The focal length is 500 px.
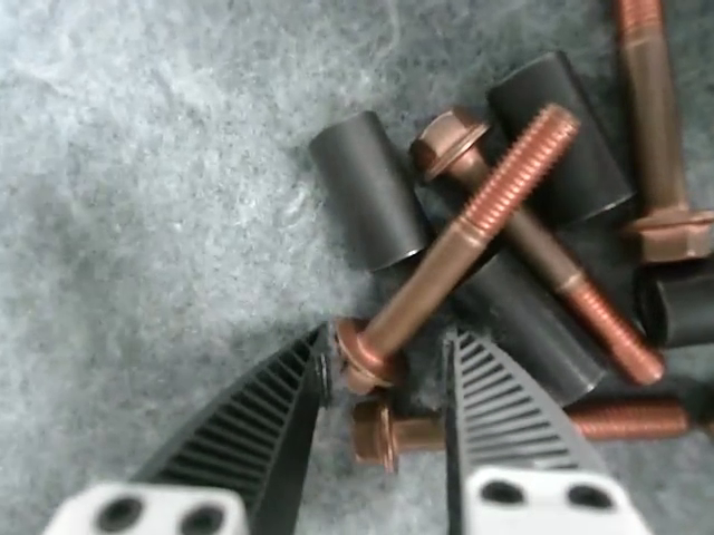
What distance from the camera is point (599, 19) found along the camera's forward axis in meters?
0.110

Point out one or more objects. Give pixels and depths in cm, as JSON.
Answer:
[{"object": "sleeve", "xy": [677, 303], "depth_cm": 9.9}]

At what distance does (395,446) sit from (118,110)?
11.1cm

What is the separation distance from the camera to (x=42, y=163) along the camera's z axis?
13.9 centimetres

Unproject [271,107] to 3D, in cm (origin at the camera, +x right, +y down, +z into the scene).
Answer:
(-2.1, -4.0, 12.5)

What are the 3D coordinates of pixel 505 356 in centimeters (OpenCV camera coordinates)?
(3.2, 1.9, 10.7)

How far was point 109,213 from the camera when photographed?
0.446ft

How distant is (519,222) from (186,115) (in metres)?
0.087

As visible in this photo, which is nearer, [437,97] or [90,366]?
[437,97]

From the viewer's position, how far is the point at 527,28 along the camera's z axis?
0.370ft

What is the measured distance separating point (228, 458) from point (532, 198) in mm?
80

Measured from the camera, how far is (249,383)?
106 millimetres

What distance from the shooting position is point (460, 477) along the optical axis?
7.8cm

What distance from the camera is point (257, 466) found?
0.282 feet

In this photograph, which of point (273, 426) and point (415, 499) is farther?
point (415, 499)

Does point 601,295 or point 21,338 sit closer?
point 601,295

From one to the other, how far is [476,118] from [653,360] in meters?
0.064

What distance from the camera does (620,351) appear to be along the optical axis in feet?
0.358
